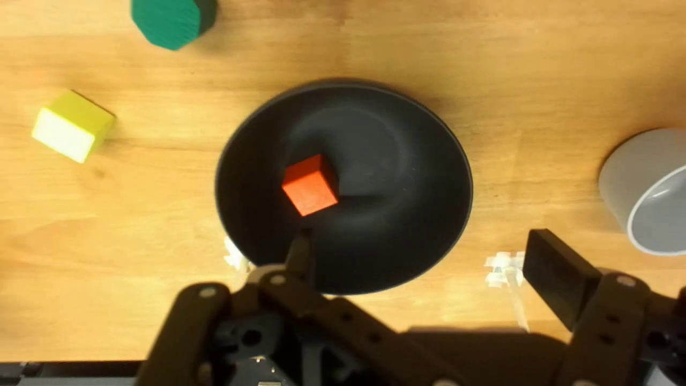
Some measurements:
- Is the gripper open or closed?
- Open
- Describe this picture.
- A black gripper reaches over a wooden surface where a dark dish holds one block, with other blocks and a grey cup around it.
- Determine the distance from the spot at (x=399, y=263) to the green block at (x=170, y=21). Measure in cm. No need to be exact. Return JSON.
- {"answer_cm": 22}
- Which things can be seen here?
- A dark round dish, three coloured blocks, a grey cup, a wooden surface and part of a black gripper are in view.
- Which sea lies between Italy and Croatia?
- The Adriatic Sea lies between Italy and Croatia.
